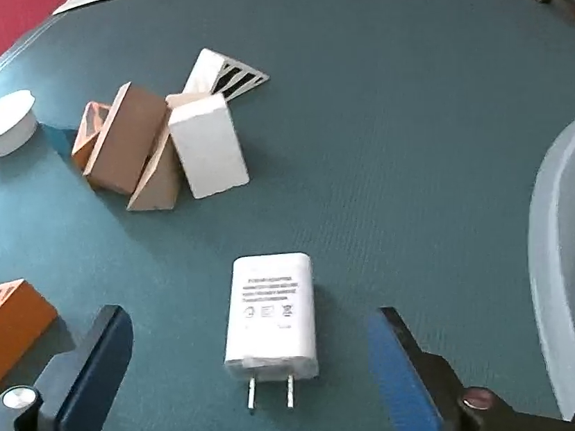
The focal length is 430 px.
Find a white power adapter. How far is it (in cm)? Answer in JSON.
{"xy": [273, 316], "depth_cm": 13.8}
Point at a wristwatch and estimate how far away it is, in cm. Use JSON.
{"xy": [548, 0], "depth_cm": 30.2}
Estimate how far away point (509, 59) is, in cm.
24.9
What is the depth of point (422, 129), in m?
0.216
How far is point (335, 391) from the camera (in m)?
0.134
